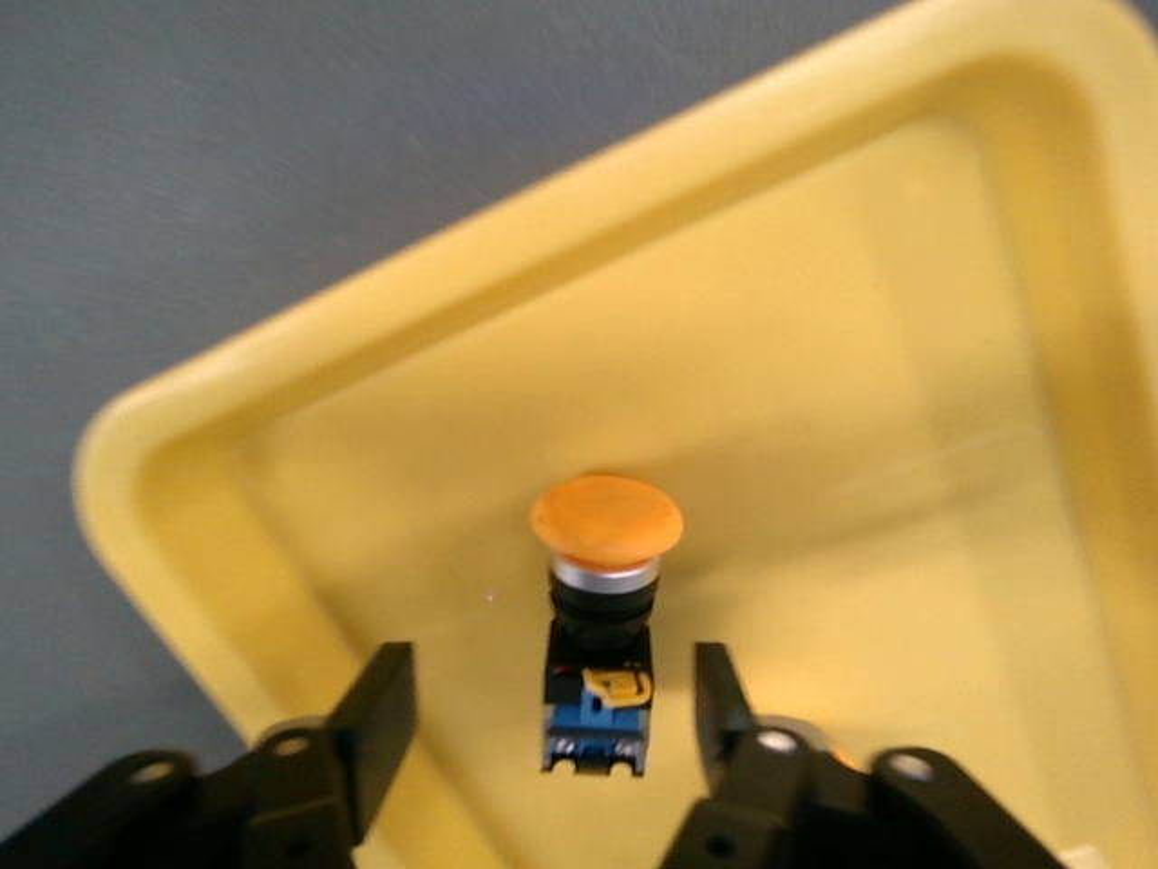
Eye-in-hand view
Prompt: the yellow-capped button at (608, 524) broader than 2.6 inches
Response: No.

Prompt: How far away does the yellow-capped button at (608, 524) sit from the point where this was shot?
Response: Somewhere near 17.2 centimeters.

